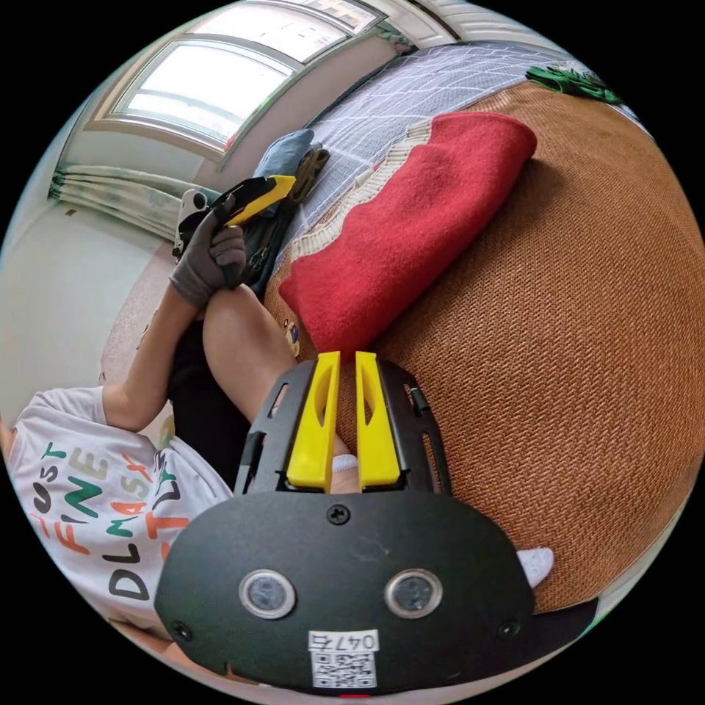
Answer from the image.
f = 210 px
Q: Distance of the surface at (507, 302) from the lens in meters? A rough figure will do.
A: 0.15
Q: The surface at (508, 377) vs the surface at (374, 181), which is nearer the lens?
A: surface at (508, 377)
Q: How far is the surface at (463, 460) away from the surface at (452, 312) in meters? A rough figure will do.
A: 0.14
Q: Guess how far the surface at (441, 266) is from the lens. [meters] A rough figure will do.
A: 0.19
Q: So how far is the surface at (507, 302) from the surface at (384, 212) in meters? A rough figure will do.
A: 0.19
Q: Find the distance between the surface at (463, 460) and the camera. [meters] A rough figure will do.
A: 0.15
